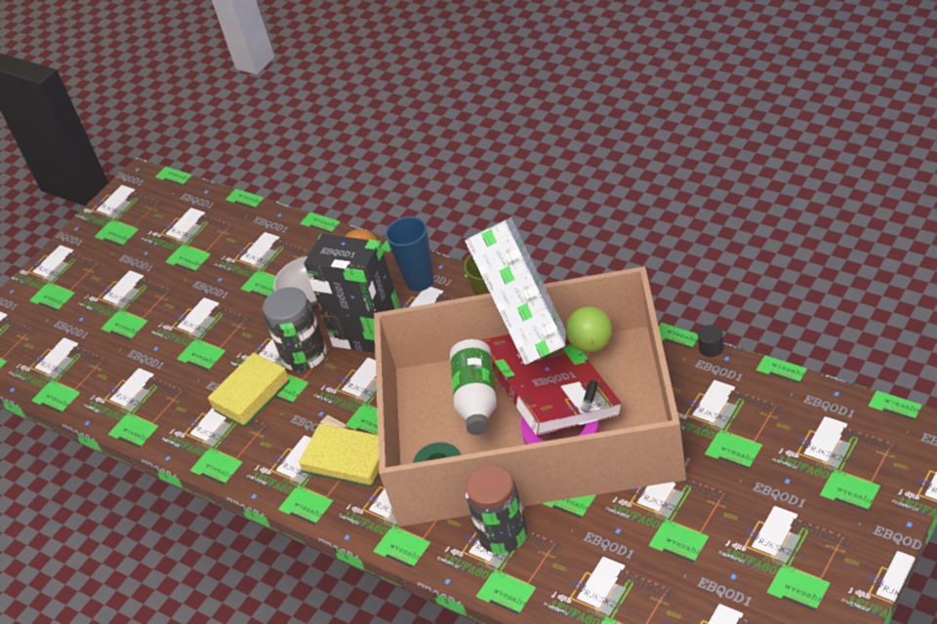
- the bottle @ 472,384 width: 0.06 meters
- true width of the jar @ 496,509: 0.07 meters
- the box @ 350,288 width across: 0.12 meters
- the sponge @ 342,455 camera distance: 2.14 meters
